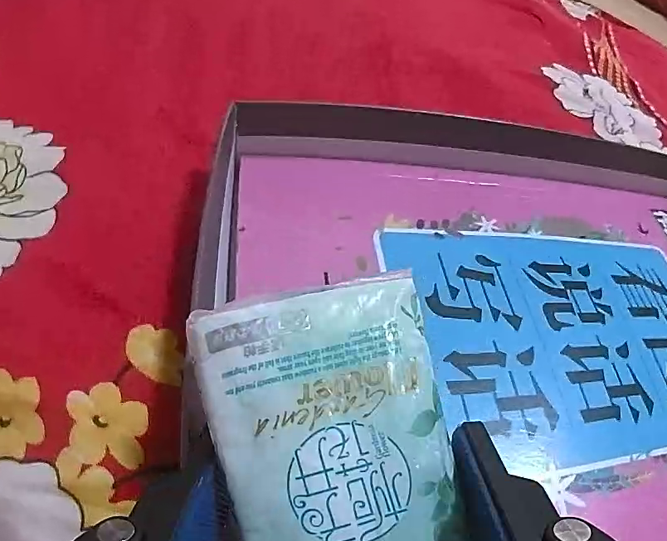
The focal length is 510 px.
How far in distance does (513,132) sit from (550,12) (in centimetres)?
29.1

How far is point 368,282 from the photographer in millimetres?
112

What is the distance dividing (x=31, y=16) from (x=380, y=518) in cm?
37.0

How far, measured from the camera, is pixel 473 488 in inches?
3.61

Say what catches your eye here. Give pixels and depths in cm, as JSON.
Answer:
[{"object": "tray", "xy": [226, 164], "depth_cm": 19.5}]

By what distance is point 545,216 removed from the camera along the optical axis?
0.802 ft

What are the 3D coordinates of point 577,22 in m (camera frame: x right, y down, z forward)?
(0.258, -0.270, 0.459)

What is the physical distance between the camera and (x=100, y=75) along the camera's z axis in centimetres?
24.9

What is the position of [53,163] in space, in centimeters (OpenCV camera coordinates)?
(-12.4, -4.9, 20.0)

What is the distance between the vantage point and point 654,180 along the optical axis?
0.275m

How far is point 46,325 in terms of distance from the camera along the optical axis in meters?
0.151

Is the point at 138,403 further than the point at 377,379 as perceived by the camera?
Yes

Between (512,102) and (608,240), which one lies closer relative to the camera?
(608,240)

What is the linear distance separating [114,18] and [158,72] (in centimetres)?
8.4

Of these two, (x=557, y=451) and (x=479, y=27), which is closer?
(x=557, y=451)

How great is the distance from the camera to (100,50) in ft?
0.870

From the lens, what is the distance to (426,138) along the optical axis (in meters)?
0.245

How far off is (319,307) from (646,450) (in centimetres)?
14.5
